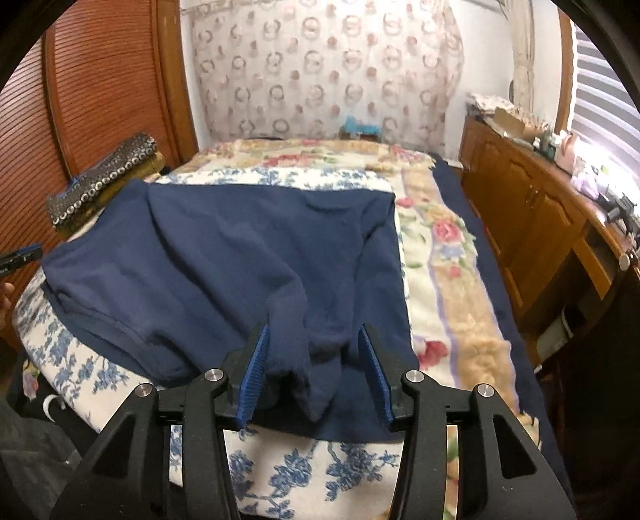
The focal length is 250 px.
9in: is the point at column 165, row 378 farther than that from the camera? No
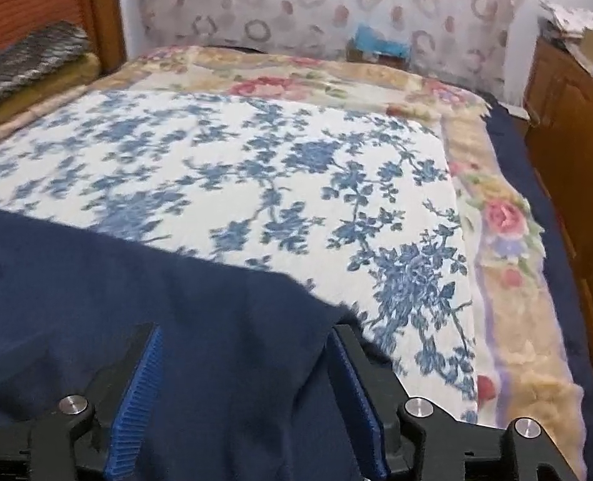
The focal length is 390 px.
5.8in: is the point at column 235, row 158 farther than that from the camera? Yes
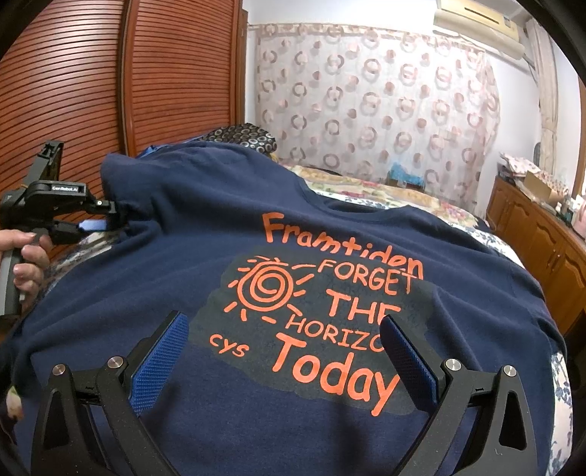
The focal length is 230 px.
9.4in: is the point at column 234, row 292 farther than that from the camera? No
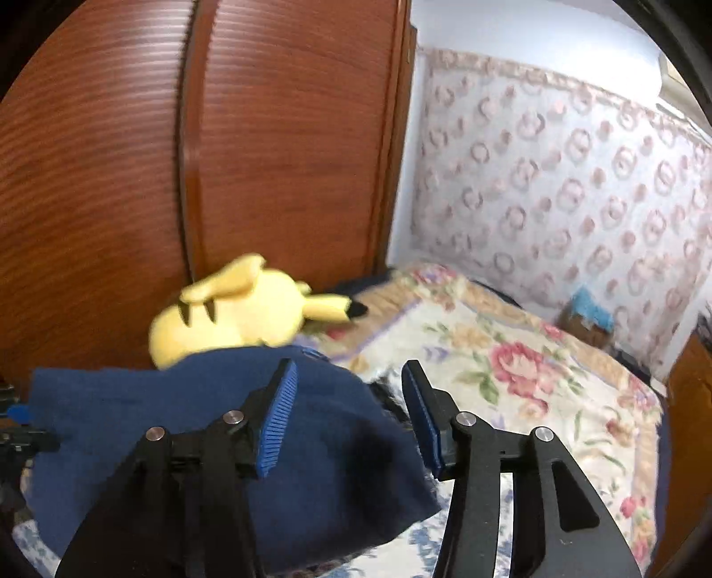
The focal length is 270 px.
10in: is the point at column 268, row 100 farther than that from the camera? Yes
